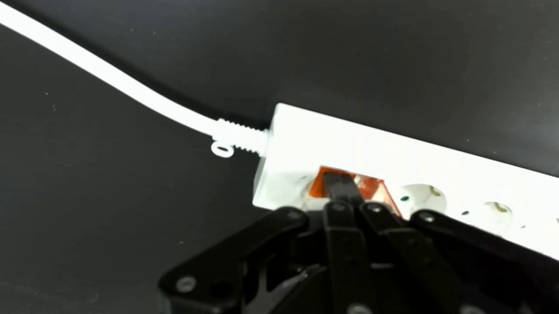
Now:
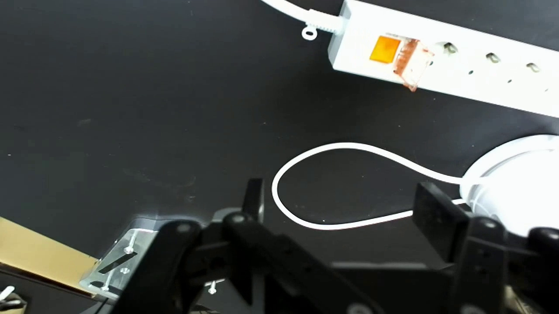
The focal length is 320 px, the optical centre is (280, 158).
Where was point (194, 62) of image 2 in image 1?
[66, 170]
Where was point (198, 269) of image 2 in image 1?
on the gripper
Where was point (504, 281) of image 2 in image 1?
on the gripper
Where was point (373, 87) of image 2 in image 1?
hidden
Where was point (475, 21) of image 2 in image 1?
[470, 148]
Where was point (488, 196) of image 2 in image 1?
out of view
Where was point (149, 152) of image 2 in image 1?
[30, 265]
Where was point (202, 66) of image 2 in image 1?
[80, 176]
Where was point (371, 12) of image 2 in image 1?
[309, 133]
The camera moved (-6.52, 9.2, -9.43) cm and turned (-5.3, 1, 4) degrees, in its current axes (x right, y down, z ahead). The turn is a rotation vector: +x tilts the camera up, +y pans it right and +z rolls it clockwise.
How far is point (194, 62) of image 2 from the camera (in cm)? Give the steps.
In image 1: (66, 170)
Lens distortion: small
With the camera's turn undone = (66, 170) rotated by (5.3, -1, -4) degrees = (58, 156)
Disparity in x = 58 - 194 = -136 px
Pixels from centre = 58 - 280 = -222 px
Depth = (focal length * move right - pixels from centre * move ahead) / disparity = (320 * (-6.52) - (-222) * (-9.43)) / (-136) = (-2086.4 - 2093.46) / (-136) = -4179.86 / (-136) = 30.7 cm
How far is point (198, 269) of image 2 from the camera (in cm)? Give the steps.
In image 1: it moves with the camera, so can't triangulate
Estimated depth ~ 11.2 cm
